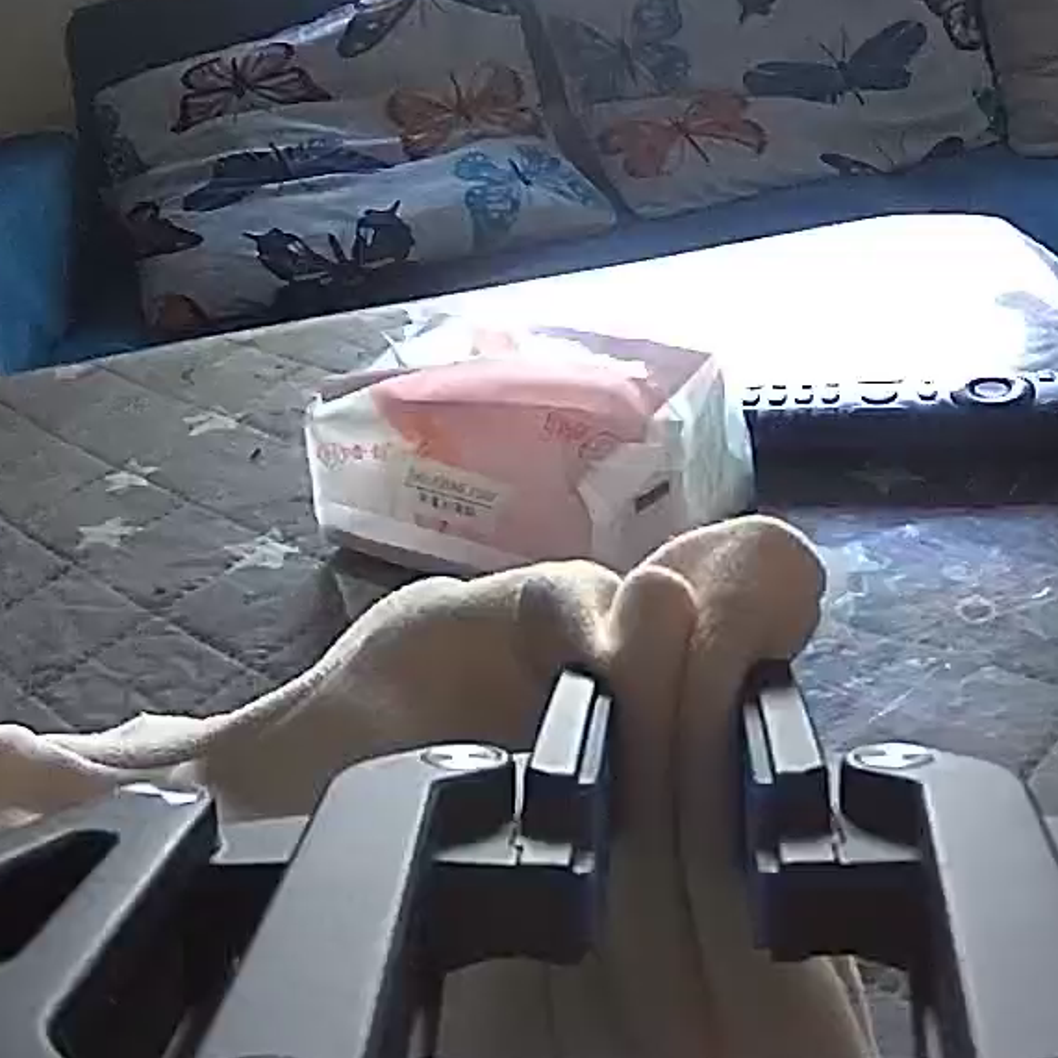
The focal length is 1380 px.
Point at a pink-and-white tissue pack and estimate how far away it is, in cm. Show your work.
Position in the image: (499, 447)
Edges: (308, 447), (747, 447)
Apparent span = 747 - 308 = 439 px
Actual span ~ 14.1 cm
Depth = focal length * actual span / apparent span = 1380 * 14.1 / 439 = 44.3 cm
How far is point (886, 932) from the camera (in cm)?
9.1
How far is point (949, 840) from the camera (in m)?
0.08
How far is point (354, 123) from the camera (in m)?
1.77
